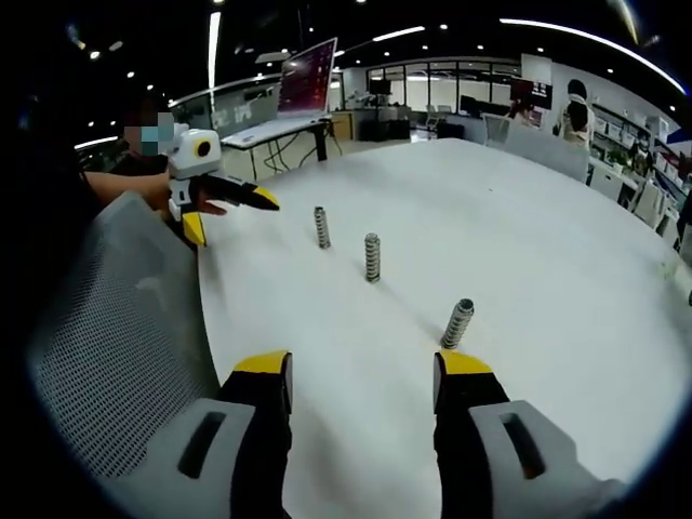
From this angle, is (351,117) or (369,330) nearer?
(369,330)

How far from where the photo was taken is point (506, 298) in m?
0.212

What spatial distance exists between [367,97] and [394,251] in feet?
17.817

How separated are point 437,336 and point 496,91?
559.1cm

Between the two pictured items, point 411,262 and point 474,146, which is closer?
point 411,262

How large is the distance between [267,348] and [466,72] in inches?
235.70

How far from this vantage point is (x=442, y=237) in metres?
0.316

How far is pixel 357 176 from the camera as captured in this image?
0.556m

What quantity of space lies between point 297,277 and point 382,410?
182mm

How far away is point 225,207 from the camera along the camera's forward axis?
0.497 meters

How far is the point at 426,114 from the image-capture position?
473.1 centimetres

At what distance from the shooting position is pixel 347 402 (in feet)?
0.494

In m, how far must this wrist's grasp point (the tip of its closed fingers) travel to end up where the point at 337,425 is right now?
0.068

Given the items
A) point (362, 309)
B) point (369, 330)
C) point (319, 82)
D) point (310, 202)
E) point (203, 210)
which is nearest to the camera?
point (369, 330)

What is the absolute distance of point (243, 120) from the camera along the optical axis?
4275 millimetres

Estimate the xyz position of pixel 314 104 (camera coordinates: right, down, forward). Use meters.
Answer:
(-0.116, -0.427, 0.541)

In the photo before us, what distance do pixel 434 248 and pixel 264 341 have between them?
0.237 meters

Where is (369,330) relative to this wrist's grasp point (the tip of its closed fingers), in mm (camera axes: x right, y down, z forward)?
(9, 8, 80)

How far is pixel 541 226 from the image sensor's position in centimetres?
32.4

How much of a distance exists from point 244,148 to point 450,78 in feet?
18.870

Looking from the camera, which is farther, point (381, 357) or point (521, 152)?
point (521, 152)

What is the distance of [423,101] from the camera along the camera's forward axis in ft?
15.086

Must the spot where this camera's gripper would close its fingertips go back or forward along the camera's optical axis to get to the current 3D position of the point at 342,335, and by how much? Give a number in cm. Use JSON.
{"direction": "forward", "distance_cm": 7.8}

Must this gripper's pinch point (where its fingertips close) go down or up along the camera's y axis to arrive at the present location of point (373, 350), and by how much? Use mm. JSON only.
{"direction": "down", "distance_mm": 22}

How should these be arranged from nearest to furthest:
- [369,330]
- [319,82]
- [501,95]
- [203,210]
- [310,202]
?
[369,330] → [203,210] → [310,202] → [319,82] → [501,95]

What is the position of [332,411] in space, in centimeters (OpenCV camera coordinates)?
(-1.7, 12.0, 14.5)

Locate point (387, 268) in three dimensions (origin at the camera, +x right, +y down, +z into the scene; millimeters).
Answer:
(39, 16, 272)
